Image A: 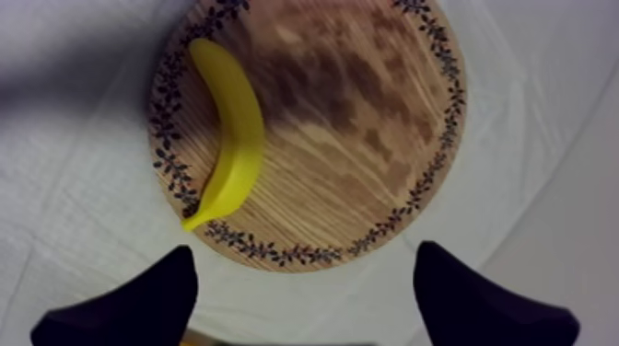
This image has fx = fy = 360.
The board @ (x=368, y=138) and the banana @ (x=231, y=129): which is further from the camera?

the board

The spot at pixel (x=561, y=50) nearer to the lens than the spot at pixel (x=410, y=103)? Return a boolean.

false

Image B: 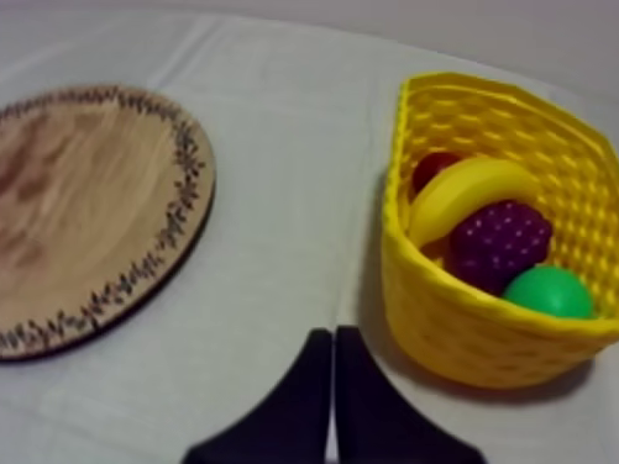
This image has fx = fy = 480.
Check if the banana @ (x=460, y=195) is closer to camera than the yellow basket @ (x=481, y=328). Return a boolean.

false

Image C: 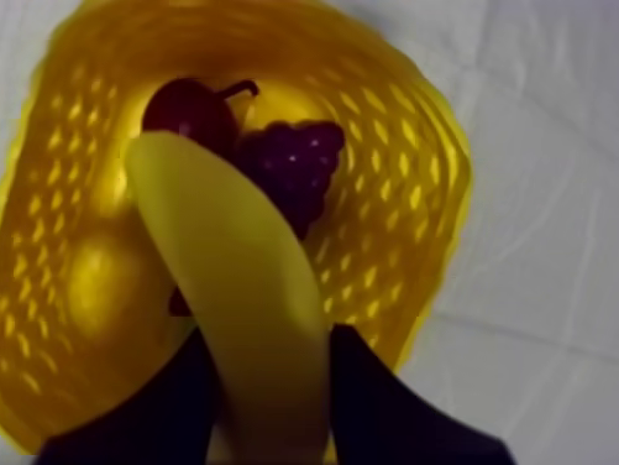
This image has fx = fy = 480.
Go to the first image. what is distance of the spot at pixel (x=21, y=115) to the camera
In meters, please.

0.21m

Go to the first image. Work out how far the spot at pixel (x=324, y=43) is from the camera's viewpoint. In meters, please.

0.28m

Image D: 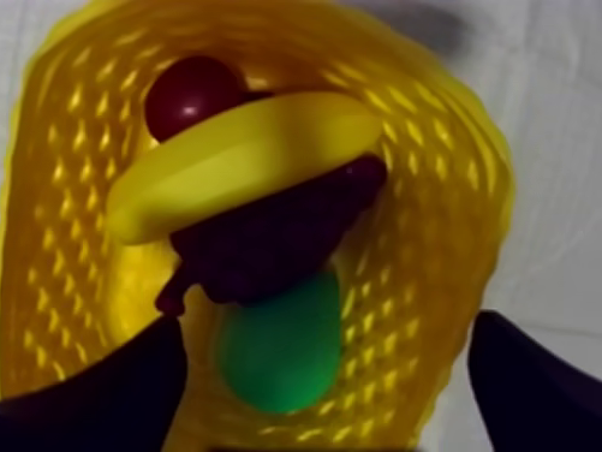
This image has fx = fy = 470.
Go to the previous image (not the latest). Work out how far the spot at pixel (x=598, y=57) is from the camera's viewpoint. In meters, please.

0.31m

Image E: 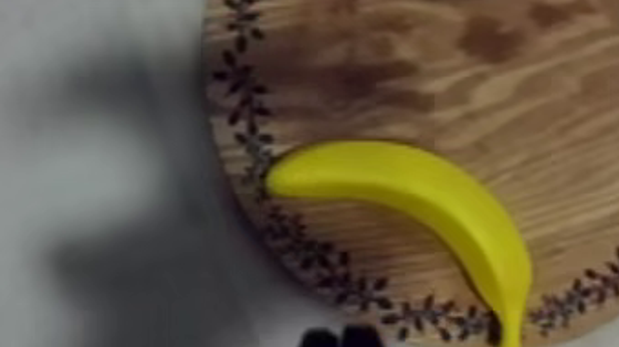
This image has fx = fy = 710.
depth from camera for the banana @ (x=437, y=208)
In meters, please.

0.33m

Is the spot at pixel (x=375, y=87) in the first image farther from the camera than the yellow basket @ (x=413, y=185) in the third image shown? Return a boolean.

true

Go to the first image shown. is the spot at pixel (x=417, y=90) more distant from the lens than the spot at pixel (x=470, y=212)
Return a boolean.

false

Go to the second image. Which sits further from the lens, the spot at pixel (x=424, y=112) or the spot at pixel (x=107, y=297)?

the spot at pixel (x=424, y=112)

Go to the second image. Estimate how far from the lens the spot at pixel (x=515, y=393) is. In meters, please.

0.28m

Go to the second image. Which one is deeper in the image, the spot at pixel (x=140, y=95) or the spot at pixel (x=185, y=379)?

the spot at pixel (x=140, y=95)

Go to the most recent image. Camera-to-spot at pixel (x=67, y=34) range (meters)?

0.34m

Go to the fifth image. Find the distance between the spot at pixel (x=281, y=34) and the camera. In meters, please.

0.35m

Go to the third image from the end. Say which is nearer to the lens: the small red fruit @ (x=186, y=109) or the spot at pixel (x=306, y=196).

the small red fruit @ (x=186, y=109)

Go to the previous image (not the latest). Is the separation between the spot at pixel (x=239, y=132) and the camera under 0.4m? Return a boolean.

true

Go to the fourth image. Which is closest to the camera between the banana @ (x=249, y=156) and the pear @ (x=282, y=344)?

the banana

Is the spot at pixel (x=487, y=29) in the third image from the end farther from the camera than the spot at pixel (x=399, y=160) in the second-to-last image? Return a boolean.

true

